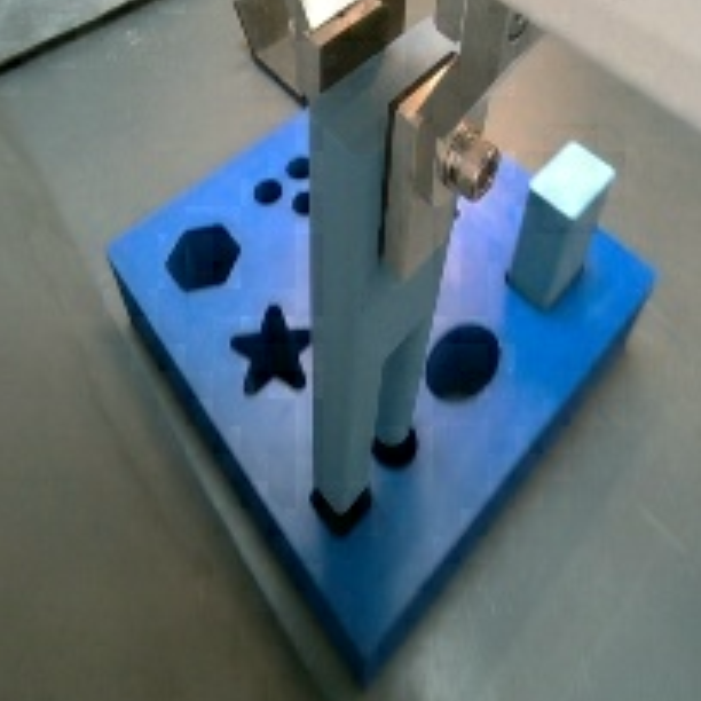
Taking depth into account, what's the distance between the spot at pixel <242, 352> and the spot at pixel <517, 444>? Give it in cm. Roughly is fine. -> approx 14 cm
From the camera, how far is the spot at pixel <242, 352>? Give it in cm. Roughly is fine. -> About 29 cm.
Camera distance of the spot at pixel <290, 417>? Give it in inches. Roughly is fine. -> 10 in or so.
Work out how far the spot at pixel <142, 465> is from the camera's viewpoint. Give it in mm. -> Looks like 272 mm.
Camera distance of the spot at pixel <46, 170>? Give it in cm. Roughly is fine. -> About 43 cm.
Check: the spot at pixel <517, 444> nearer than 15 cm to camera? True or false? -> false
